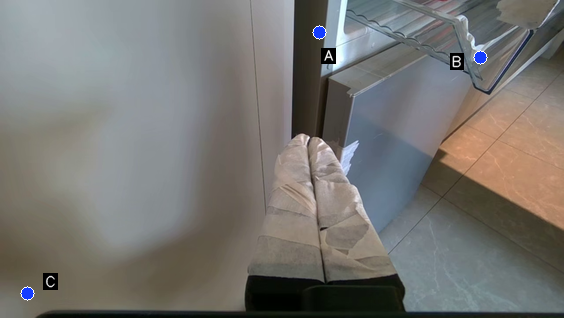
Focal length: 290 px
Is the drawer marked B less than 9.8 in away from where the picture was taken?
no
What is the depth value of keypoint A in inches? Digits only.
14.8
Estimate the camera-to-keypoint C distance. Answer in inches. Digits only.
11.8
